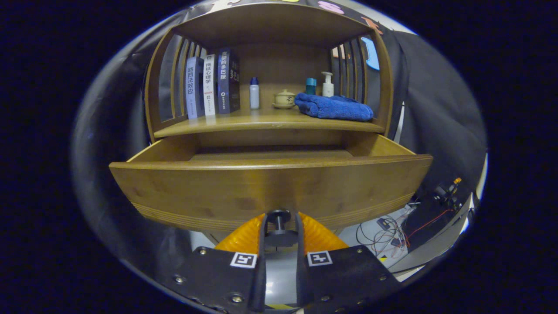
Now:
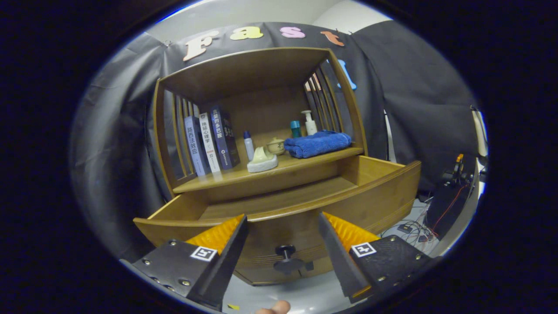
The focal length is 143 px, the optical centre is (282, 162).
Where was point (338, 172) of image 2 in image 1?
[342, 144]
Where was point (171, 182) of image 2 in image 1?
[154, 125]
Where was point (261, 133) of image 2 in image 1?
[271, 83]
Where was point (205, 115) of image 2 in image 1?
[212, 56]
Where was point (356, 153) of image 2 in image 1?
[375, 130]
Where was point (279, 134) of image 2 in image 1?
[291, 88]
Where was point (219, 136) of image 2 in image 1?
[223, 77]
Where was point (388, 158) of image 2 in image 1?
hidden
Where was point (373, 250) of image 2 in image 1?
on the gripper
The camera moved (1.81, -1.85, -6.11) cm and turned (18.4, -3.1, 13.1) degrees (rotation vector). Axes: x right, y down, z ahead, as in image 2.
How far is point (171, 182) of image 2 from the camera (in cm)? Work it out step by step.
In image 1: (154, 125)
Lens distortion: too large to triangulate
Depth ≈ 30.1 cm
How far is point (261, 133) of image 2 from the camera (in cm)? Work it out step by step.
In image 1: (271, 83)
Lens distortion: too large to triangulate
Depth ≈ 65.9 cm
